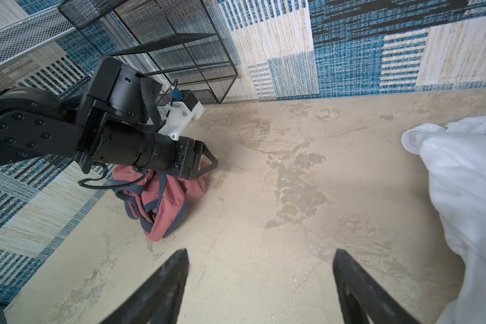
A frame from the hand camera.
[INFO] the white garment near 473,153 offset from gripper (L/R): Right: 248 millimetres
[INFO] left or right from the fingertips to the cloth near 159,199: Left
[INFO] the cloth near 159,199 approach depth from the fingertips: 230 millimetres
